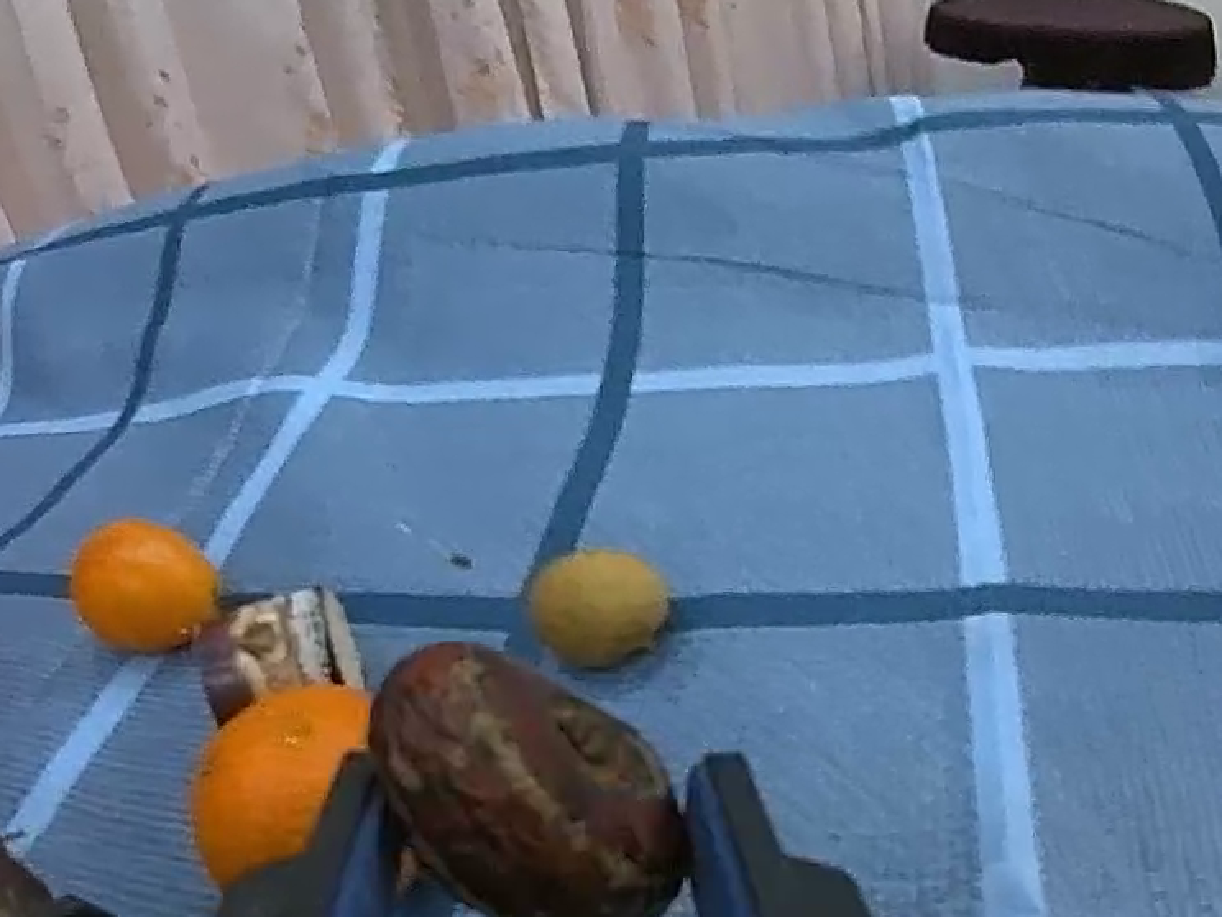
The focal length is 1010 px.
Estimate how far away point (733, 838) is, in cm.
9.9
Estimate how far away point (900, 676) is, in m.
0.194
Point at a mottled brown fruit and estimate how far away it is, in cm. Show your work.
Pixel: (532, 802)
Edges: (372, 711), (676, 891)
Apparent size = √((676 - 372)² + (891 - 711)²) = 353 px
Physical size ≈ 3.9 cm
Distance = focal length × physical size / apparent size = 1010 × 3.9 / 353 = 11.2 cm
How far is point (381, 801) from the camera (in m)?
0.110
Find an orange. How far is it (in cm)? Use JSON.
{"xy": [268, 766], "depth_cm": 16.9}
